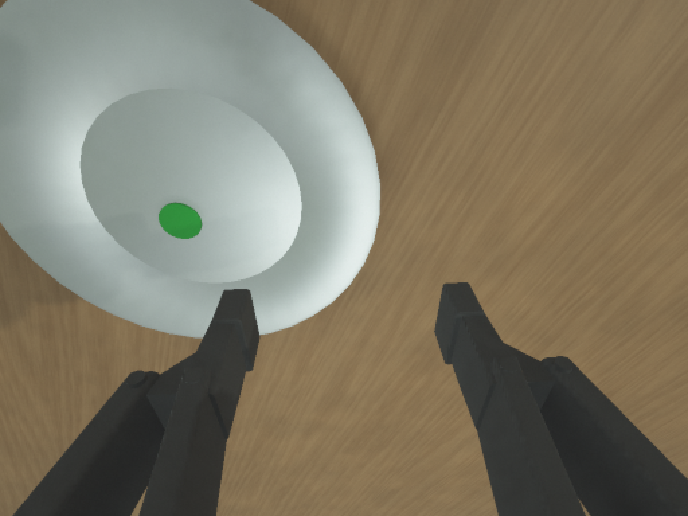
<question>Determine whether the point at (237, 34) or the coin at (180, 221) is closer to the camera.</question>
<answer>point at (237, 34)</answer>
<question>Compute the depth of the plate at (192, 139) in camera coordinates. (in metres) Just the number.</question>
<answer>0.192</answer>
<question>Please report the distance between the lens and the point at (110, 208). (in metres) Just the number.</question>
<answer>0.214</answer>
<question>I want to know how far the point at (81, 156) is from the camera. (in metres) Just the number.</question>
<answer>0.195</answer>
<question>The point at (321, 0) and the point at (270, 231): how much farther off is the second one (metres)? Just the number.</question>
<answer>0.066</answer>
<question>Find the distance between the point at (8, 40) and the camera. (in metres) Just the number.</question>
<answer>0.154</answer>
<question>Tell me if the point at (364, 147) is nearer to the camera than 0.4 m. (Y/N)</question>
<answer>Y.</answer>
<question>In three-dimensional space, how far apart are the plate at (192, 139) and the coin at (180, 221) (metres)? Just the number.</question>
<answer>0.053</answer>
